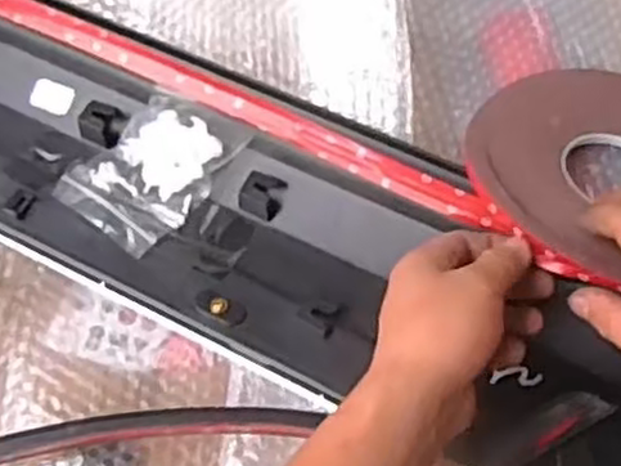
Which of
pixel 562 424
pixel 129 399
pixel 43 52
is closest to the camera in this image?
pixel 562 424

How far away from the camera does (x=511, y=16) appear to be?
0.626 meters

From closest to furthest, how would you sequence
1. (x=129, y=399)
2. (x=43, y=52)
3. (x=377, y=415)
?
(x=377, y=415) < (x=129, y=399) < (x=43, y=52)

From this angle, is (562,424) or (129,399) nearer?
(562,424)

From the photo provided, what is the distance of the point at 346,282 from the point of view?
0.551 meters

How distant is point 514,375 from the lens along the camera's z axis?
527 millimetres

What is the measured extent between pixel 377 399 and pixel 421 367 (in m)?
0.025

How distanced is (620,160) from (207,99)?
26.6 cm

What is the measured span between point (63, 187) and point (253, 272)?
0.137m

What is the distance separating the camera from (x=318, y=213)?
0.572 meters

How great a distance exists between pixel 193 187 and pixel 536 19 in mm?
259

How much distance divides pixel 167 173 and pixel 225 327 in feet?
0.366

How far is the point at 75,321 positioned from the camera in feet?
1.939

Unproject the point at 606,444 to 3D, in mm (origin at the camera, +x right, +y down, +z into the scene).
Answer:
(161, 115, 492)

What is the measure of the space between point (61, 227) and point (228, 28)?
174 mm

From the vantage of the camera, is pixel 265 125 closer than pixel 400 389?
No

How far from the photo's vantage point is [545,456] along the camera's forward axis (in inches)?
19.64

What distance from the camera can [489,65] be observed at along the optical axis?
0.613 meters

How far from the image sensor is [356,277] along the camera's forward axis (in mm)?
551

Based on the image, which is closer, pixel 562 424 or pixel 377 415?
pixel 377 415

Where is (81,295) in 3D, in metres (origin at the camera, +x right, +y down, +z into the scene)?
(-0.145, 0.040, 0.600)

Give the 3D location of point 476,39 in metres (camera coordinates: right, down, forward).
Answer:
(0.113, -0.132, 0.622)

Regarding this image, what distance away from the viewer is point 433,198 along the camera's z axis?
21.37 inches
